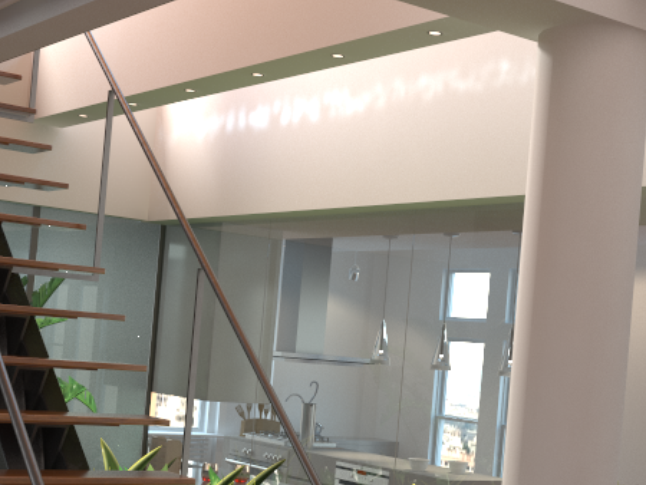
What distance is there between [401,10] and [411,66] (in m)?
1.21

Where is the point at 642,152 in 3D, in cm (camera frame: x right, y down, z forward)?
(90, -25, 356)

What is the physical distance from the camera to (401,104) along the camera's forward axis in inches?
217

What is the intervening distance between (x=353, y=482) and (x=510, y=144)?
178 centimetres

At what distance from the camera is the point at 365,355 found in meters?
5.77

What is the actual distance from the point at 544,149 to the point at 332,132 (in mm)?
2471

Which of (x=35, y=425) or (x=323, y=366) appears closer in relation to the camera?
(x=35, y=425)

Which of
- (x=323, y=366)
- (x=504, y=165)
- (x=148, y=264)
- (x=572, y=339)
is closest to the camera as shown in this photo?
(x=572, y=339)

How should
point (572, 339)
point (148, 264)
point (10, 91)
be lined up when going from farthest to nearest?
point (148, 264) > point (10, 91) > point (572, 339)

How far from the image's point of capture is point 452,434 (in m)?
5.20

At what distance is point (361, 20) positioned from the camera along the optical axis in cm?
449

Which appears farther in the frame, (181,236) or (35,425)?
(181,236)

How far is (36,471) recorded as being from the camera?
9.92ft

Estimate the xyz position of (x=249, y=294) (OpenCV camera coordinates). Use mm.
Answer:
(-384, 275, 6678)

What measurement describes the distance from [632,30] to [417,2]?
0.60 meters

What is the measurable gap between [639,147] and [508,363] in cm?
162

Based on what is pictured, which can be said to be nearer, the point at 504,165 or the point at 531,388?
the point at 531,388

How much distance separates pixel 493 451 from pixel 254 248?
213 cm

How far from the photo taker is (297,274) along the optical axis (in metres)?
6.31

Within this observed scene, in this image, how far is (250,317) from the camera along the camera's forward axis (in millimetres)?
6638

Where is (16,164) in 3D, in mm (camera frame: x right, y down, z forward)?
(-1634, -412, 6991)

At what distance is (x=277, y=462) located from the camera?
5930 millimetres

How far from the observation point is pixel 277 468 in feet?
20.6
